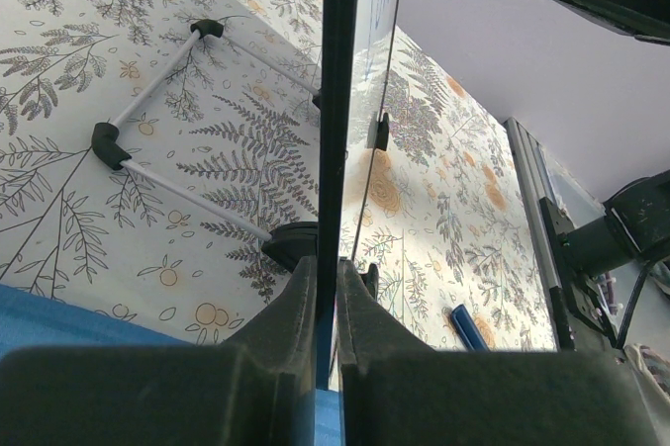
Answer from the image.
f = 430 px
Tell me the sideways distance I'd have to cover to line up with the marker near x=460, y=316. Roughly is fine. Don't use digits. Answer: ten centimetres to the right
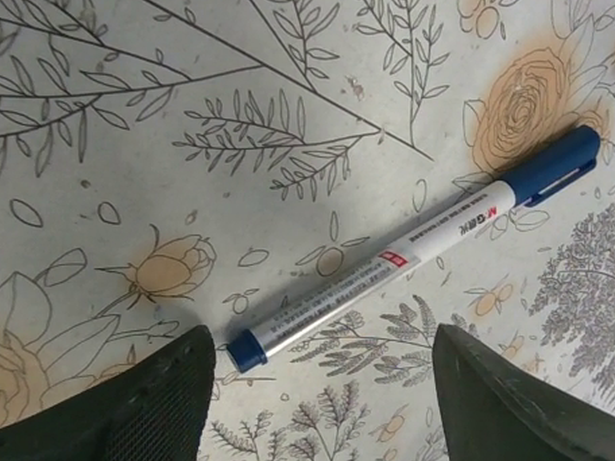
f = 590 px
Tell me the sideways distance I'd have to cover to line up with the marker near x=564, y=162. Roughly is fine. Don't use digits. Answer: eight centimetres to the right
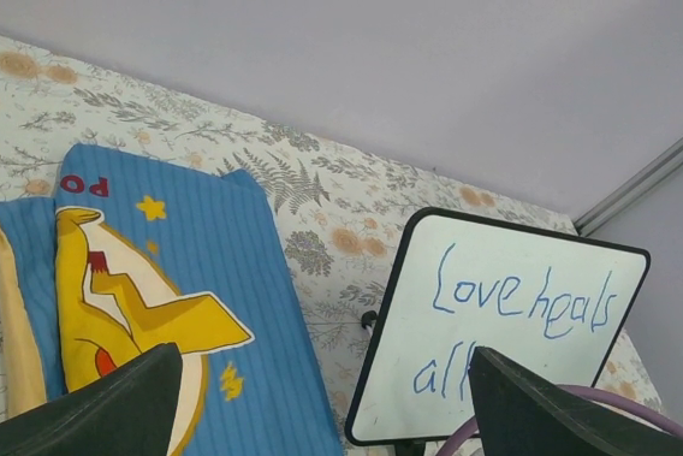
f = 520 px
Tell me the sideways distance I'd have to cover to line up with the whiteboard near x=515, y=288. Roughly is fine. Don't use digits. Answer: sixteen centimetres to the right
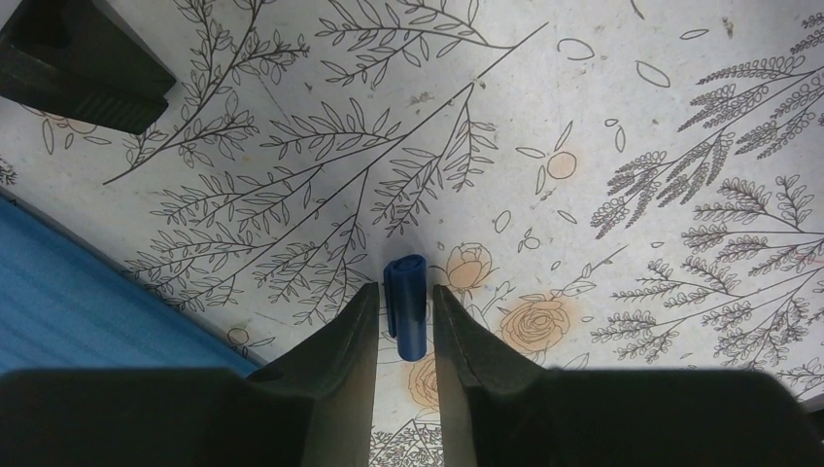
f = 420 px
Tell me the sideways distance I'd have to cover to line up with the blue cloth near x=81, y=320. Roughly is fine. Don't use digits. Answer: eleven centimetres to the left
